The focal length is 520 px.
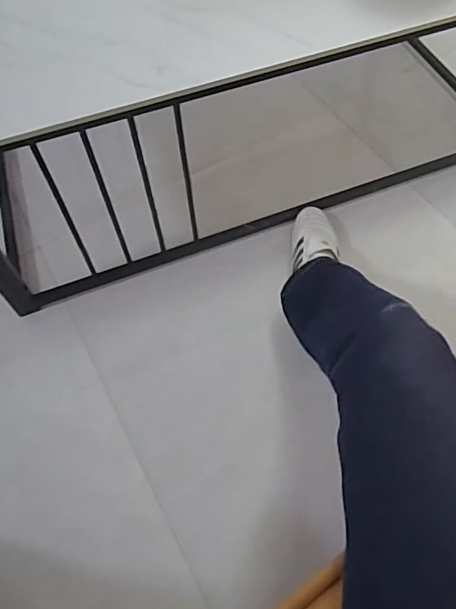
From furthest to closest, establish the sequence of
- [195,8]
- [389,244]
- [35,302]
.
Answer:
[389,244]
[35,302]
[195,8]

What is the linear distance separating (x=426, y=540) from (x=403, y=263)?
701 mm

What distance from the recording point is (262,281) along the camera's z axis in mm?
1053

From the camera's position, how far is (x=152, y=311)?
1.033 metres

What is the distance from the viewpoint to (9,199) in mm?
1055

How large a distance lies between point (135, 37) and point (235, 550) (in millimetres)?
785

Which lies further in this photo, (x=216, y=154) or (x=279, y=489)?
(x=216, y=154)

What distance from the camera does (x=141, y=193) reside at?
868mm

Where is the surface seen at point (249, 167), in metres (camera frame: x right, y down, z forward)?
(0.049, -0.313, 1.141)

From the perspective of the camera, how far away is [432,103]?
114.2cm

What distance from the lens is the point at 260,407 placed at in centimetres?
96.8

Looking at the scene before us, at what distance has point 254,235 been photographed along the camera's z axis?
3.486 feet

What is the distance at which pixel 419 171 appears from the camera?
3.669 ft

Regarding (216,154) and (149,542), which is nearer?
(149,542)

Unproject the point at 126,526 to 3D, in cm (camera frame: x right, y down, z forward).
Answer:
(-15.6, 33.4, 90.0)

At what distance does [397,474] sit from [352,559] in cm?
8.3

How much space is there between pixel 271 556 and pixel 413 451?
0.521 metres

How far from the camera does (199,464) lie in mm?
941

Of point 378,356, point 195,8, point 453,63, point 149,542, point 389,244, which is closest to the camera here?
point 378,356

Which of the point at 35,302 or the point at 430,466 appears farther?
the point at 35,302

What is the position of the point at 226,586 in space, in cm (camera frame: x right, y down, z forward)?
(0.0, 39.0, 83.5)

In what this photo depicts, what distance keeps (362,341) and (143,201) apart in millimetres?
487

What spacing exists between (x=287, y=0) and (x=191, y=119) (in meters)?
0.338
